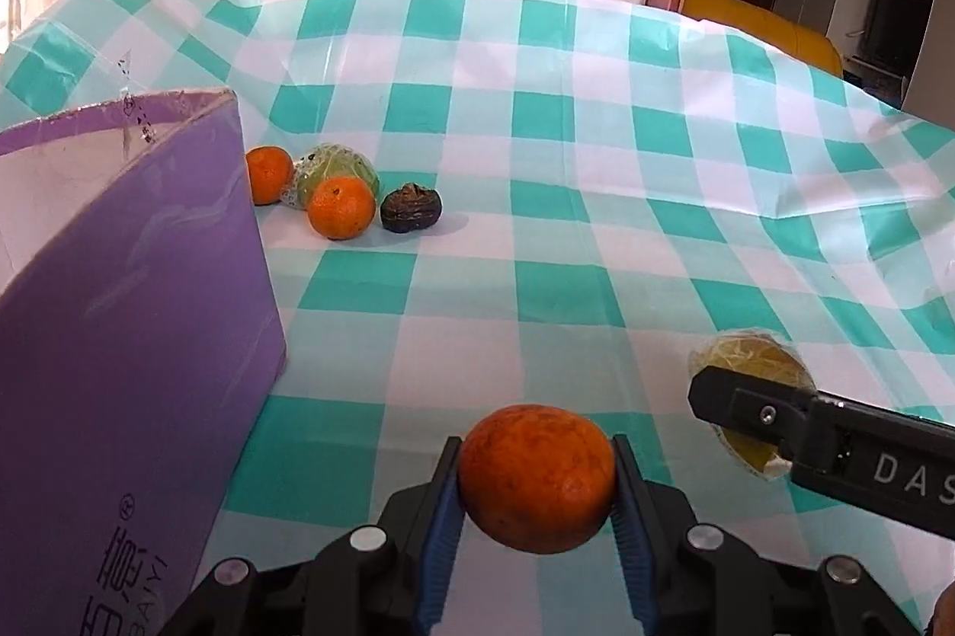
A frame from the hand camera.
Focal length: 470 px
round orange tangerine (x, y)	(538,478)
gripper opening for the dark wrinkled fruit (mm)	40
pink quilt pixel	not found
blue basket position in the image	blue basket not found
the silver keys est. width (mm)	silver keys not visible
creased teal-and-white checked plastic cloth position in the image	(618,155)
